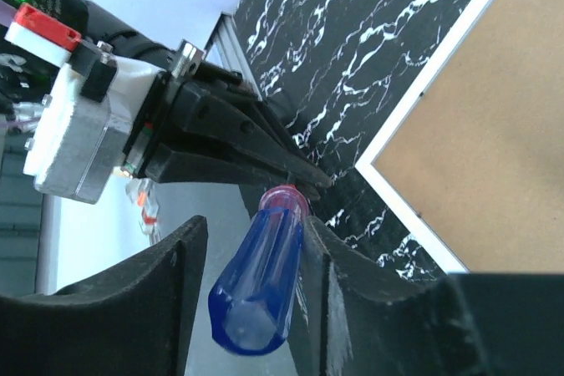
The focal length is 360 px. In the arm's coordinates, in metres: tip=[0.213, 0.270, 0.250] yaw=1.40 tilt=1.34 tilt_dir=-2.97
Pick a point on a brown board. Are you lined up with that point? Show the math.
Brown board: at (500, 160)
Going straight down, the gripper lands at: (496, 248)
Gap right in the picture ~ 0.016 m
Gap up in the picture ~ 0.067 m
Picture right, in the arm's axes = (cos(yaw), sin(yaw)) = (cos(1.40), sin(1.40)) = (0.170, 0.985)
Picture up, in the arm's axes = (-sin(yaw), cos(yaw)) = (-0.985, 0.170)
Move = gap right * picture right + gap up * picture up = 0.016 * (0.170, 0.985) + 0.067 * (-0.985, 0.170) = (-0.063, 0.027) m
Target = tip + move = (0.213, 0.270) + (-0.063, 0.027) = (0.150, 0.297) m
Distance to move = sqrt((-0.063)**2 + 0.027**2) = 0.069 m
Lined up (within 0.02 m)? 0.069 >= 0.02, so no
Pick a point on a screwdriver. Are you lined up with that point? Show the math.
Screwdriver: at (251, 294)
Going straight down, the gripper lands at: (496, 248)
Gap right in the picture ~ 0.035 m (as if seen from straight overhead; perspective puts the point's pixel left of the landing spot)
Gap up in the picture ~ -0.027 m
Picture right, in the arm's axes = (cos(yaw), sin(yaw)) = (cos(1.40), sin(1.40)) = (0.170, 0.985)
Picture up, in the arm's axes = (-sin(yaw), cos(yaw)) = (-0.985, 0.170)
Move = gap right * picture right + gap up * picture up = 0.035 * (0.170, 0.985) + (-0.027) * (-0.985, 0.170) = (0.033, 0.030) m
Target = tip + move = (0.213, 0.270) + (0.033, 0.030) = (0.246, 0.300) m
Distance to move = sqrt(0.033**2 + 0.030**2) = 0.045 m
Lined up (within 0.02 m)? 0.045 >= 0.02, so no
